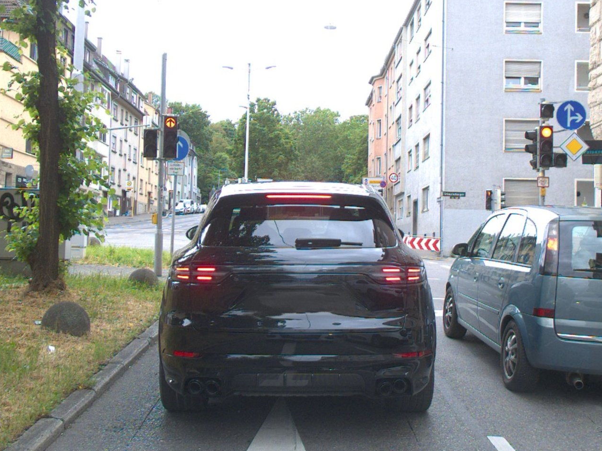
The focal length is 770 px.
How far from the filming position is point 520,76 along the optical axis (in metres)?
36.3

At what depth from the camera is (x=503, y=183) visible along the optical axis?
118 ft

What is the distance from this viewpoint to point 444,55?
36929 mm

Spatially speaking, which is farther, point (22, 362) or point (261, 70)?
point (261, 70)

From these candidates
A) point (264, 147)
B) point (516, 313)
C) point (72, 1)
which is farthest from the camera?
point (264, 147)

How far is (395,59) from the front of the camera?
177 ft

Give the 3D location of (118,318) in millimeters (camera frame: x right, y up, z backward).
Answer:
(-2163, -1048, -9132)

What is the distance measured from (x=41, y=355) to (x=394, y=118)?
160 feet

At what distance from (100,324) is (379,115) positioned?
57.6 meters

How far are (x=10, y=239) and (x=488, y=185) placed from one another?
29076 mm

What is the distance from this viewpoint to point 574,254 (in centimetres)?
674

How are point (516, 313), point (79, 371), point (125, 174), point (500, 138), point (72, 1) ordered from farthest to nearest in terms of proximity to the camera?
point (125, 174) → point (500, 138) → point (72, 1) → point (516, 313) → point (79, 371)

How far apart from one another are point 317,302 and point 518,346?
274 cm

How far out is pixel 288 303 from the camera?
4.91 metres

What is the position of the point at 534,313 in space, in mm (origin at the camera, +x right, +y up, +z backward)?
(1939, -695, -6381)

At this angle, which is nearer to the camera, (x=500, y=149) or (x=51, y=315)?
(x=51, y=315)

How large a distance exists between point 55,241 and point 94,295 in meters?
0.91

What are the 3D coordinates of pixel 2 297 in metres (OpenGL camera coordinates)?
(-3.67, -0.85, -9.48)

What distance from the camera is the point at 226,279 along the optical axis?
5048mm

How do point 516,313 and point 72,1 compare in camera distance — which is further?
point 72,1

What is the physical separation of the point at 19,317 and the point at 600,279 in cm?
589

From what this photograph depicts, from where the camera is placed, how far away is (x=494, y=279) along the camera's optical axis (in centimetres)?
746

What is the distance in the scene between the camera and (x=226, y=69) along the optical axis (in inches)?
1853
